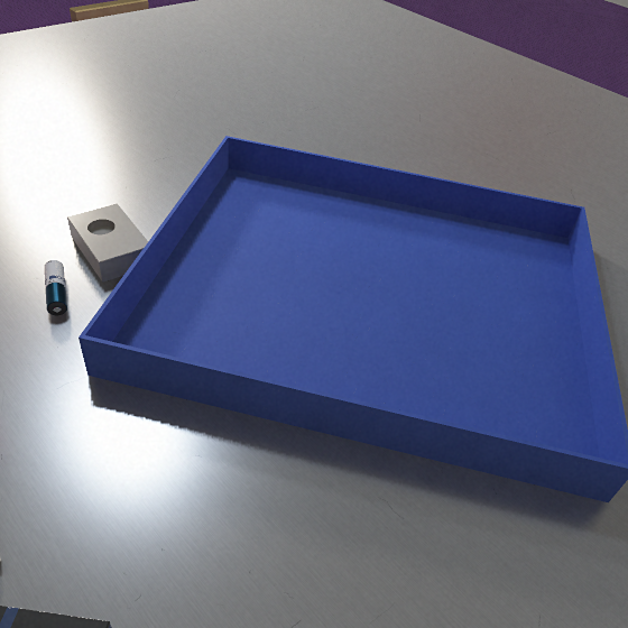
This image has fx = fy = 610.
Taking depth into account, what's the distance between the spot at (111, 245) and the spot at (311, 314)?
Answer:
around 6.7 inches
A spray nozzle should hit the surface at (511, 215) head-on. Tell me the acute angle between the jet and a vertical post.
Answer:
around 90°
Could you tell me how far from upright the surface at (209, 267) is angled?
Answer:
around 90°
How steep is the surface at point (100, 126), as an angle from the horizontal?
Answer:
around 0°
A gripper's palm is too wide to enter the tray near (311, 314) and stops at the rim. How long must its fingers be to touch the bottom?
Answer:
around 1.3 inches
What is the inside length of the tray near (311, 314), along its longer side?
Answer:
around 13.5 inches
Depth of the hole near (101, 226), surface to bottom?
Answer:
around 0.3 inches
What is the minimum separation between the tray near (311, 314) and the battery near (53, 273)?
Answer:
around 1.6 inches
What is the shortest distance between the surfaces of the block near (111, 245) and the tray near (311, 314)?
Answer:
around 0.2 inches
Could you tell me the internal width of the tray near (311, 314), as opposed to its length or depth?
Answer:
around 11.2 inches
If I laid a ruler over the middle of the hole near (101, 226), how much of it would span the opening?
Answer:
around 0.9 inches
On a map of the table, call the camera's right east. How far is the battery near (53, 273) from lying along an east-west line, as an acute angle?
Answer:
around 71°
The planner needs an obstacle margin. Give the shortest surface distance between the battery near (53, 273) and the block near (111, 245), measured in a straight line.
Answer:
around 0.8 inches
